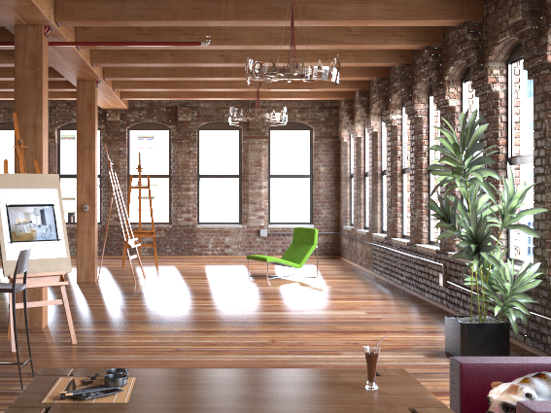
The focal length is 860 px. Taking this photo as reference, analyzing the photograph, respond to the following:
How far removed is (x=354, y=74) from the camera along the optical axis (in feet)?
43.4

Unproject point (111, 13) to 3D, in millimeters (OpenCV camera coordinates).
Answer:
(-1658, -1958, 8562)

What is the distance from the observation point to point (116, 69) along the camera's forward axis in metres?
12.9

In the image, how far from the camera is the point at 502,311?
748cm

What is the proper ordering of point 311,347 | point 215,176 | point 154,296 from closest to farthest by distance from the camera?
point 311,347 < point 154,296 < point 215,176

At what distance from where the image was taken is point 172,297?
36.8 ft

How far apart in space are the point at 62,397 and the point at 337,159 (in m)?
14.9

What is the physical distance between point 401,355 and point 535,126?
229 centimetres

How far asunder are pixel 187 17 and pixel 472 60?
9.63 ft

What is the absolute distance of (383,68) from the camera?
13.3 m

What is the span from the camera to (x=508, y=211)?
722 centimetres

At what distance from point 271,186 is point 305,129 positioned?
1.39 m

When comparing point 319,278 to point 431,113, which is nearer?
point 431,113

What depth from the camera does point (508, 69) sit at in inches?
345

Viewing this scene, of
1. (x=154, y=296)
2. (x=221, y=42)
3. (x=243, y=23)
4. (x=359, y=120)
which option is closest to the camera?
(x=243, y=23)

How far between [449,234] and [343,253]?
33.3 ft

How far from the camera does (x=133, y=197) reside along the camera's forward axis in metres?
17.9

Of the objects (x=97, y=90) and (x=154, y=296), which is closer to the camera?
(x=154, y=296)

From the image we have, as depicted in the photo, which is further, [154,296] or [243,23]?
[154,296]

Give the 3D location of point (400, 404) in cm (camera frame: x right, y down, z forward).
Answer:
(50, 79, 353)

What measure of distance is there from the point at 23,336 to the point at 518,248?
4847mm

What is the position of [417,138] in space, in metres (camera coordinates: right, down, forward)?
(1.90, -0.92, 11.80)

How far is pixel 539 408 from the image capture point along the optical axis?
333cm
